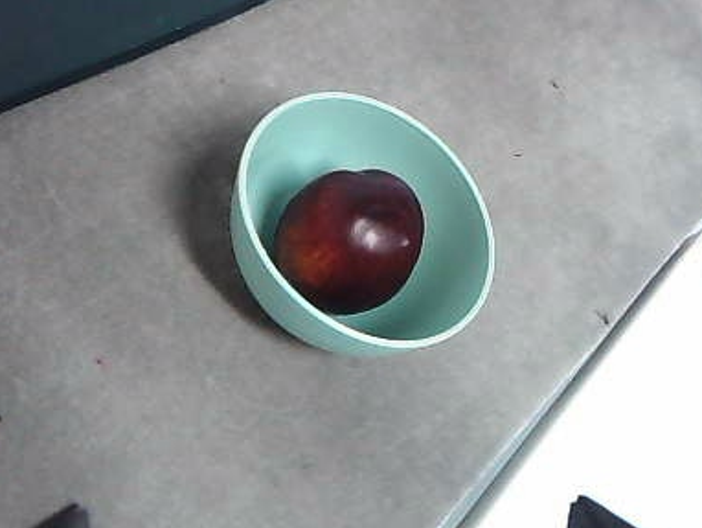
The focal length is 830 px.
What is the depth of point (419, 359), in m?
0.401
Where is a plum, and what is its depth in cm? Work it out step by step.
Pixel: (350, 240)
Edges: (303, 189), (399, 285)
Apparent size = √((399 - 303)² + (285 - 189)²) = 136 px
Physical size ≈ 5.8 cm
Distance = focal length × physical size / apparent size = 830 × 5.8 / 136 = 35.4 cm
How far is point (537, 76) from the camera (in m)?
0.525
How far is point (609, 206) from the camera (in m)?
0.507
